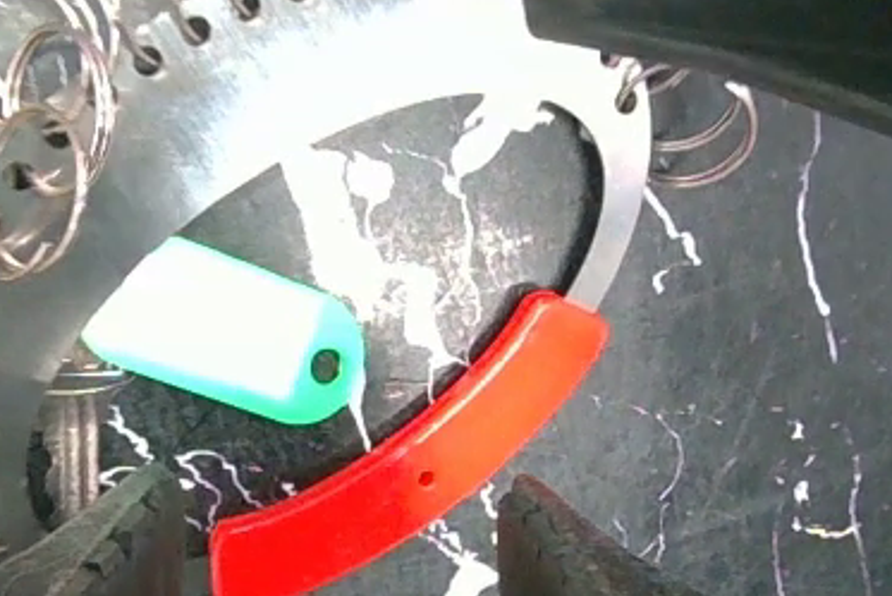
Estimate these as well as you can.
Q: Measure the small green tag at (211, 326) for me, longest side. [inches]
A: About 1.7 in.
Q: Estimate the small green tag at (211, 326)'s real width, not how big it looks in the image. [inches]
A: Just about 0.9 in.
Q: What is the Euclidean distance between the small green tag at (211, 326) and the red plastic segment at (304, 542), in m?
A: My estimate is 0.041 m.
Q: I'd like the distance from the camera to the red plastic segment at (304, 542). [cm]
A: About 17.6 cm.
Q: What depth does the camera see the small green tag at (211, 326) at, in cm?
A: Maybe 16.2 cm.
